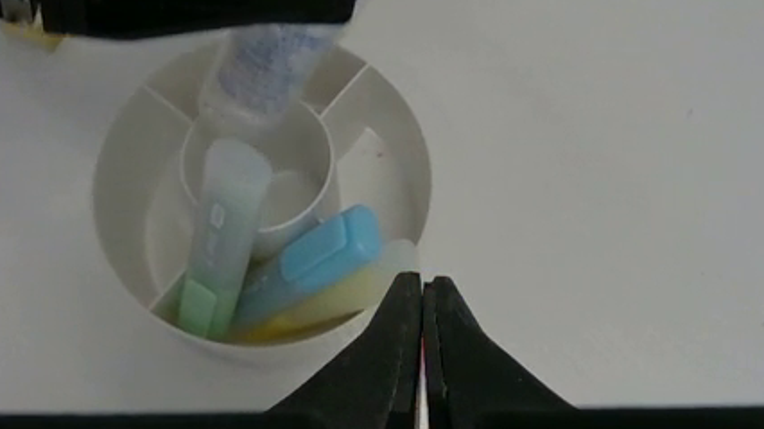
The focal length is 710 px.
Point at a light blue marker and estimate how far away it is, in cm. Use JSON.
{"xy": [343, 245], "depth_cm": 26.7}
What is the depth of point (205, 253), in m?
0.267
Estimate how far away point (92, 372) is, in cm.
36.0
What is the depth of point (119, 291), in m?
0.374
